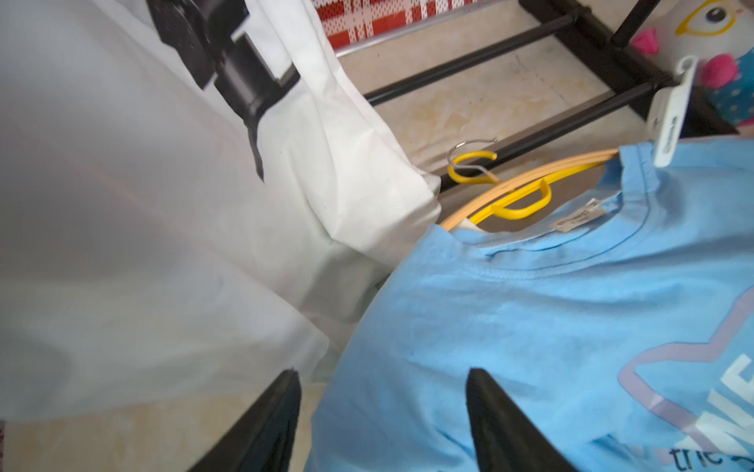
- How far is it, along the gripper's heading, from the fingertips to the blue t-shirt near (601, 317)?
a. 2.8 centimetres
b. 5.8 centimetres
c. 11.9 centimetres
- b. 5.8 centimetres
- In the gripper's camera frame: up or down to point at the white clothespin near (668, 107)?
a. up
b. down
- a. up
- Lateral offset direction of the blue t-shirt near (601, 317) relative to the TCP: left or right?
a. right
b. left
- a. right
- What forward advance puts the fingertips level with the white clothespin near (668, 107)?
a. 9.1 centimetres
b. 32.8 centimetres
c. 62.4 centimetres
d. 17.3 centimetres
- d. 17.3 centimetres
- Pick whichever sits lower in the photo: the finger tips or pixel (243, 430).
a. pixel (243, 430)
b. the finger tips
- a. pixel (243, 430)
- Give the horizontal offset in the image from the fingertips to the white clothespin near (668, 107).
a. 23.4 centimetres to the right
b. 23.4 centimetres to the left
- a. 23.4 centimetres to the right
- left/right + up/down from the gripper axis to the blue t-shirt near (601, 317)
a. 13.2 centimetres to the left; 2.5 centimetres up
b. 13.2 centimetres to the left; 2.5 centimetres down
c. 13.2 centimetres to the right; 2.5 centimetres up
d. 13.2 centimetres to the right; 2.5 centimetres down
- d. 13.2 centimetres to the right; 2.5 centimetres down
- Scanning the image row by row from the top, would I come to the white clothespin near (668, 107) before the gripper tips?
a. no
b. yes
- b. yes
